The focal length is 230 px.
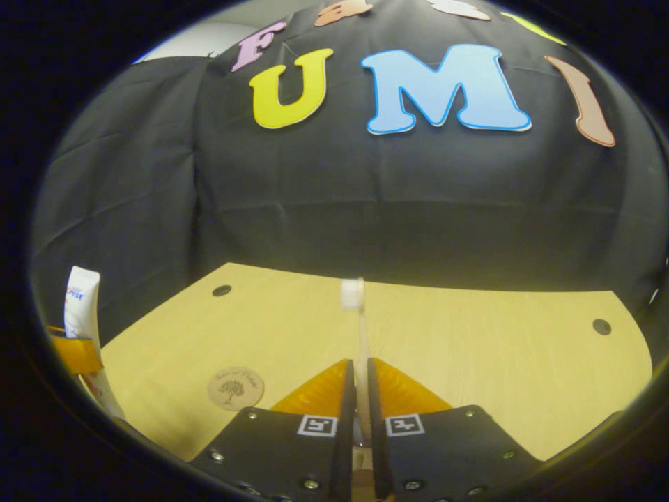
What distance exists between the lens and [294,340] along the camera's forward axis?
33.8 cm

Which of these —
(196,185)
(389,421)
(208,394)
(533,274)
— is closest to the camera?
(389,421)

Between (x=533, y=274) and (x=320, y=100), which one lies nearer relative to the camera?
(x=533, y=274)

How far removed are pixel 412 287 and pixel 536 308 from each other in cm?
27.4

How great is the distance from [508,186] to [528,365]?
1.235 feet

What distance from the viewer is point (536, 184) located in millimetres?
290

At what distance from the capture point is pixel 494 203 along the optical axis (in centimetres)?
36.1

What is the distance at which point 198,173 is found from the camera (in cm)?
77.9

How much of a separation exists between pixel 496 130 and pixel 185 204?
1.035 metres

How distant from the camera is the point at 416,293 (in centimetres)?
42.6

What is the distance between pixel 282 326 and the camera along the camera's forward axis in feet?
1.228

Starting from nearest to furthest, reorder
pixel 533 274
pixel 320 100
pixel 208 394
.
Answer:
pixel 208 394, pixel 533 274, pixel 320 100

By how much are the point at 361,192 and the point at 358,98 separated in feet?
0.916

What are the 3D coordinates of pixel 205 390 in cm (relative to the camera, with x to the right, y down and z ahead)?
(-20.5, 22.7, 22.6)

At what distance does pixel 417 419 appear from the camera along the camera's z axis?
58 mm

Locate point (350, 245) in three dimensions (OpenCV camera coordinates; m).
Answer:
(0.042, -0.018, 0.583)

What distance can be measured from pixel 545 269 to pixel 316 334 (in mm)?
513

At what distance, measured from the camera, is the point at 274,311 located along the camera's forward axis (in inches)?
16.60

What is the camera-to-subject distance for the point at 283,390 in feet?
0.783

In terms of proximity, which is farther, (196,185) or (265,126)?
(196,185)

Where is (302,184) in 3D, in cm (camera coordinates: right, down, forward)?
(-9.0, -20.5, 58.5)

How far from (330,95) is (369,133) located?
17.8cm
